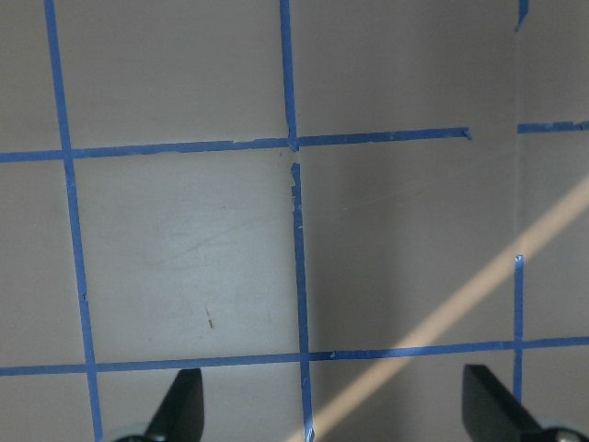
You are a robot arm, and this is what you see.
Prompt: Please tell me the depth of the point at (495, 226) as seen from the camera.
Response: Approximately 46.3 centimeters.

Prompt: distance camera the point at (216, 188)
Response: Approximately 45.7 centimeters.

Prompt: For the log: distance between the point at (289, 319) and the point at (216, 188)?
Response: Somewhere around 16.6 centimeters.

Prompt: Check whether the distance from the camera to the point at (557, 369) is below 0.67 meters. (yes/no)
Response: yes

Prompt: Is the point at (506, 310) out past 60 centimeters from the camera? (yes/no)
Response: no

